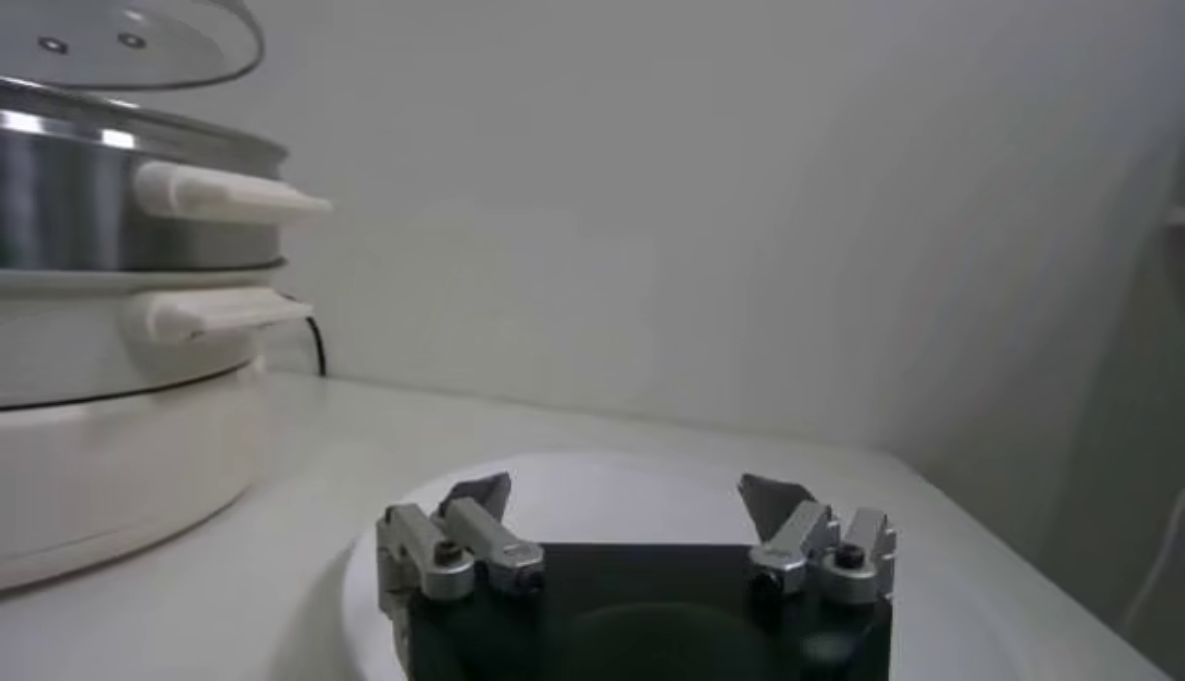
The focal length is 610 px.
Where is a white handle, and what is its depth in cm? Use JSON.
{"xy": [191, 193], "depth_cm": 27.5}
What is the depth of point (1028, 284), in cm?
62.4
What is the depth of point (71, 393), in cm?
27.2
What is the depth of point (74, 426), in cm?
27.2
